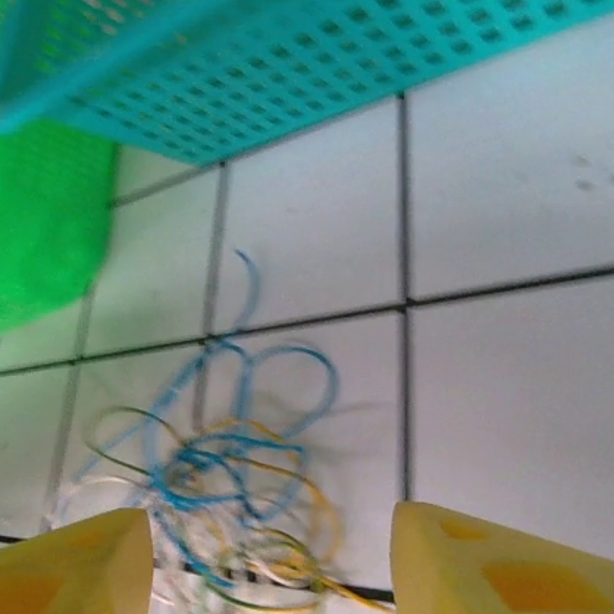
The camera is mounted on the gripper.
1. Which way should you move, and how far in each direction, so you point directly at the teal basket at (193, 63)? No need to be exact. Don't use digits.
Three centimetres to the left, then six centimetres up.
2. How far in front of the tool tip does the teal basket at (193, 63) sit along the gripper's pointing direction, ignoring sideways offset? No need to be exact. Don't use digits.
Seventeen centimetres.
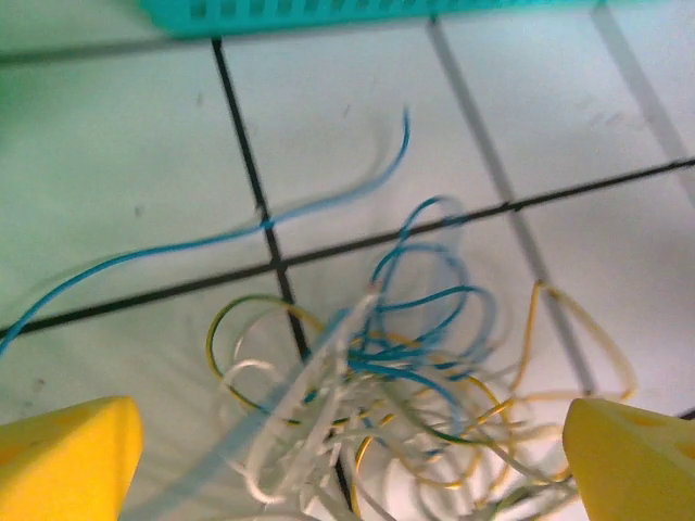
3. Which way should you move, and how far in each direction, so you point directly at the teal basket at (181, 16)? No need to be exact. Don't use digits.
Six centimetres to the left, then eight centimetres up.
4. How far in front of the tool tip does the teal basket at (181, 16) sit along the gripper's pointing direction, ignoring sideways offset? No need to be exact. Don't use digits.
Eleven centimetres.
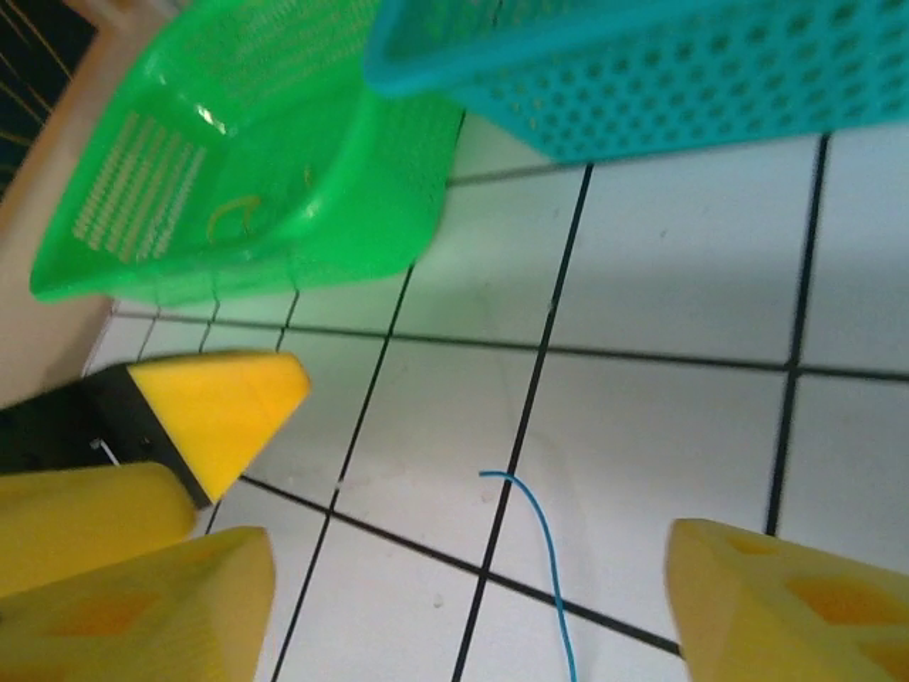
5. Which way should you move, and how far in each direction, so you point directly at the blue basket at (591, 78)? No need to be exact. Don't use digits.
Five centimetres to the right, then seven centimetres up.
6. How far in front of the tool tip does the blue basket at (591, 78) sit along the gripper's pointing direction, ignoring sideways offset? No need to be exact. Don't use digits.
Sixteen centimetres.
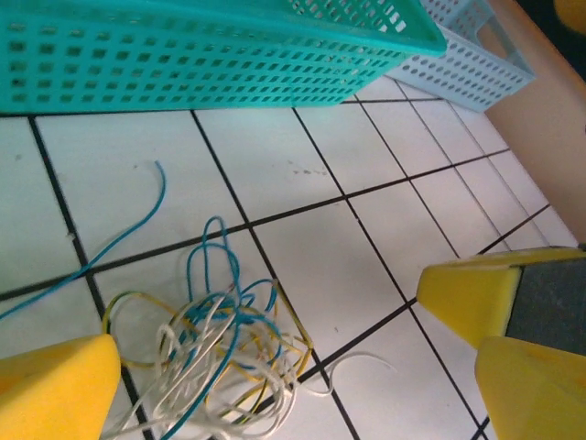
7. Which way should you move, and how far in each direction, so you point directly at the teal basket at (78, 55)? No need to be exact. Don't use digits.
Ten centimetres to the left, then seven centimetres up.
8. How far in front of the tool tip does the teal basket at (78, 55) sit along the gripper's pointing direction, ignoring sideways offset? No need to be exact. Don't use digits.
Eleven centimetres.
